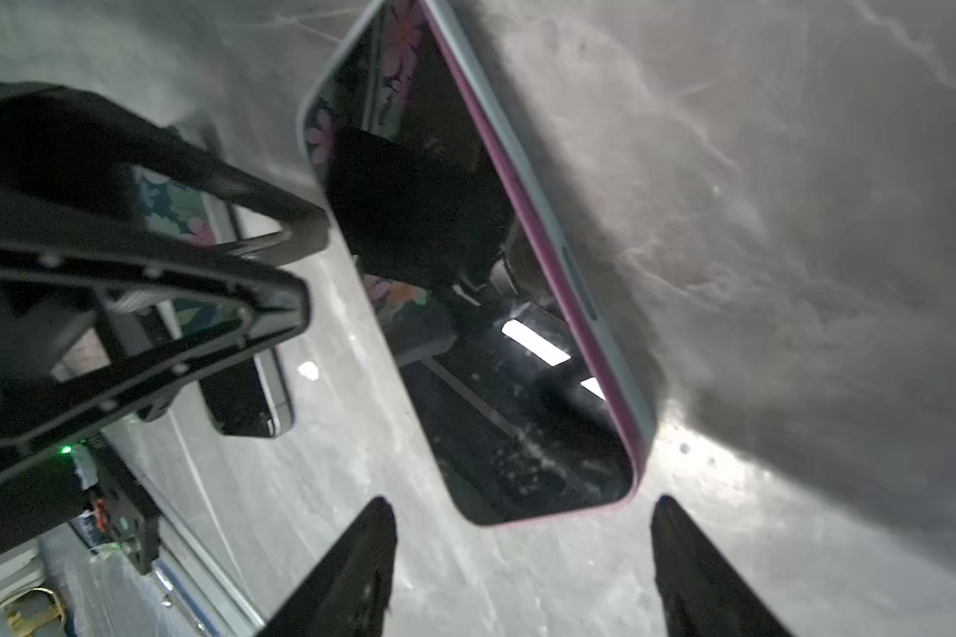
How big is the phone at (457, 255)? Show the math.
Actual size ≈ 15.9 cm
Opposite edges: (352, 29), (576, 509)
Apparent size = √((576 − 352)² + (509 − 29)²) = 530 px
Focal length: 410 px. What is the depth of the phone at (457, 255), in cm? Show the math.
Distance = focal length × actual size / apparent size = 410 × 15.9 / 530 = 12.3 cm
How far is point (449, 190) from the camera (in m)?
0.130
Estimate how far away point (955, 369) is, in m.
0.089
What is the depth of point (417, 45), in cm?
12.5
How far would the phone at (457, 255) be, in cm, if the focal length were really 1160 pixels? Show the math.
Distance = focal length × actual size / apparent size = 1160 × 15.9 / 530 = 34.8 cm
